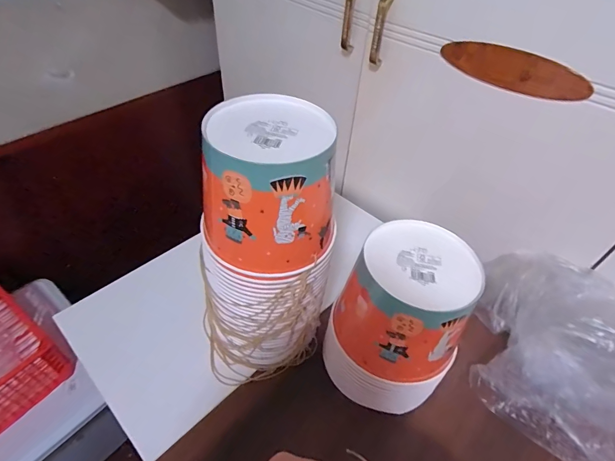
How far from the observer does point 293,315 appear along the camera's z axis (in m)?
0.454

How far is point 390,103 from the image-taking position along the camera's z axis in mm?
819

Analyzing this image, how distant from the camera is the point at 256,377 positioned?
52.3 cm

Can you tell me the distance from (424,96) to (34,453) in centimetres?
109.8

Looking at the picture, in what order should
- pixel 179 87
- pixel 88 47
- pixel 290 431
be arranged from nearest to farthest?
pixel 290 431 → pixel 88 47 → pixel 179 87

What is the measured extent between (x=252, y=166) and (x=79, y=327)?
50.1 cm

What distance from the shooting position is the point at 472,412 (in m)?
0.513

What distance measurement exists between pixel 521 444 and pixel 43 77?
1.213 m

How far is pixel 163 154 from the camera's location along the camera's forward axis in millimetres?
1153

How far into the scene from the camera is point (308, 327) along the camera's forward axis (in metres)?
0.526

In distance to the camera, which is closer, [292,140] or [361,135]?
[292,140]

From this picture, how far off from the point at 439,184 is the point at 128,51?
936 mm

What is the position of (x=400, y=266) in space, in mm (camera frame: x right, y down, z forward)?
(102, 40, 413)

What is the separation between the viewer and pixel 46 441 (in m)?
0.741

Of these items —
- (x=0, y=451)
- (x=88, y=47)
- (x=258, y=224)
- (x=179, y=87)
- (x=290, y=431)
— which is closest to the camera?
(x=258, y=224)

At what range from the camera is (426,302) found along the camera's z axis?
1.244 feet

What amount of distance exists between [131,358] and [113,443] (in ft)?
1.559

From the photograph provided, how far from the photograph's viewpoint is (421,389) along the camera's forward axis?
509 mm

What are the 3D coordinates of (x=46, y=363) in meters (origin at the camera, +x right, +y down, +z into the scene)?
(-0.559, 0.285, 0.772)

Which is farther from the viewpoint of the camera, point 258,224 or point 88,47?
point 88,47

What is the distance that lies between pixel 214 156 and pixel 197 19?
1145 mm

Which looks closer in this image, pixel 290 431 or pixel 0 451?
pixel 290 431

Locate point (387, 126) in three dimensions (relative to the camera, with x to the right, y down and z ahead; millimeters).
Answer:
(181, -237, 844)
